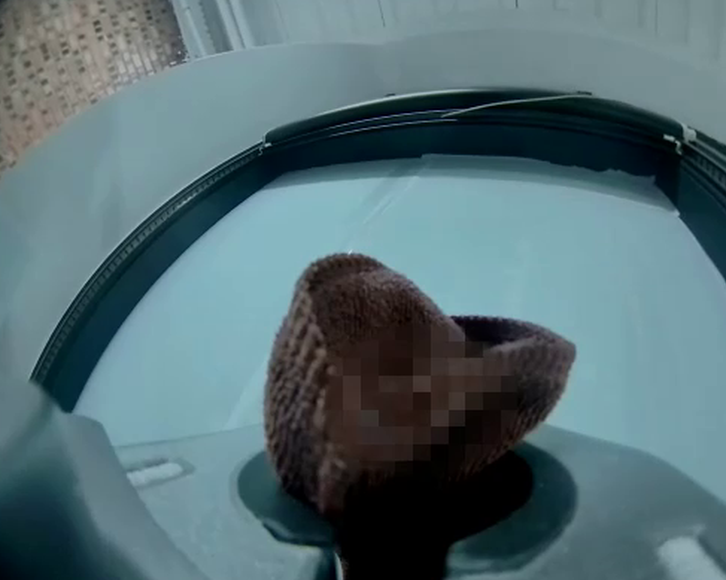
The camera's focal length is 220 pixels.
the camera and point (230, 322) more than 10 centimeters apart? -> yes
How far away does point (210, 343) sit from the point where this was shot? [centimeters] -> The depth is 20.1 centimeters.
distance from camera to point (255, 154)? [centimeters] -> 50.3 centimeters or so.
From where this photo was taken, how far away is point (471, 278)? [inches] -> I'd estimate 6.2 inches.
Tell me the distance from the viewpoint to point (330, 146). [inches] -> 17.3 inches from the camera.
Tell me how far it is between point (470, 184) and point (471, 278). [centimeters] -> About 17.3 centimeters apart.
